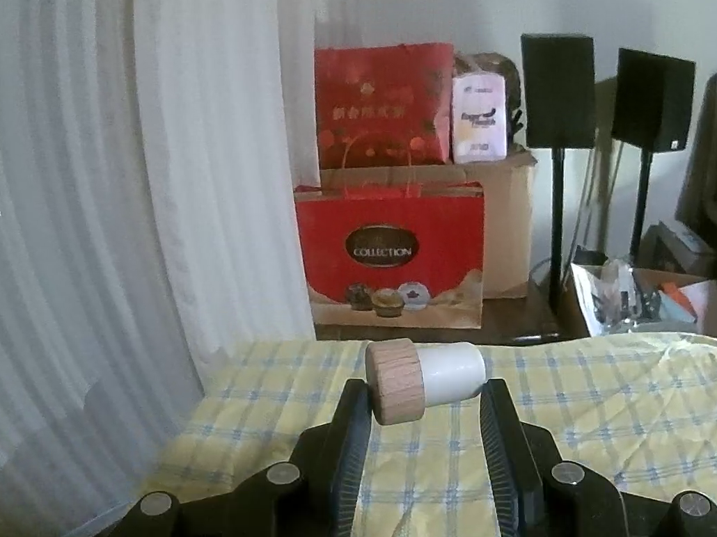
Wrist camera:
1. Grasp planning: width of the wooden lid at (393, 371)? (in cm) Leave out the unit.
1.4
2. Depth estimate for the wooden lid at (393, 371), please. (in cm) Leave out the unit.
11.3
